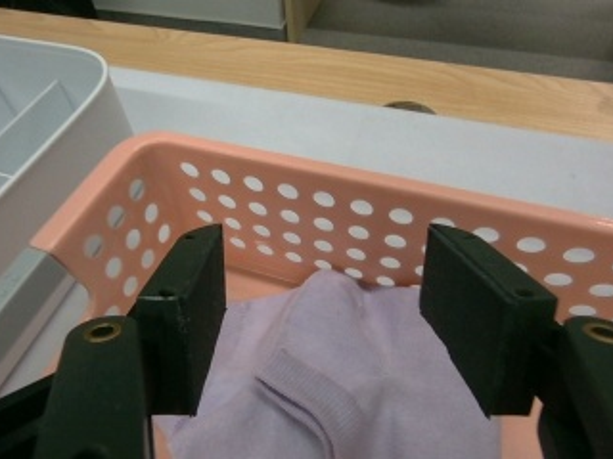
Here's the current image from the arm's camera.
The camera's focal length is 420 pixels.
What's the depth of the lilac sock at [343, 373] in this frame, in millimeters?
158
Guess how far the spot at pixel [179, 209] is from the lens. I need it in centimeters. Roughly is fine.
20
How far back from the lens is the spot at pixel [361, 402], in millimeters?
154
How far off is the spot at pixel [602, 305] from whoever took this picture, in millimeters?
157
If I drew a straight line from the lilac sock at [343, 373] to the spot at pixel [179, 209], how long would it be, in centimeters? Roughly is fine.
11
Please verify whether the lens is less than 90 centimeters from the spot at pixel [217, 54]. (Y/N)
Y
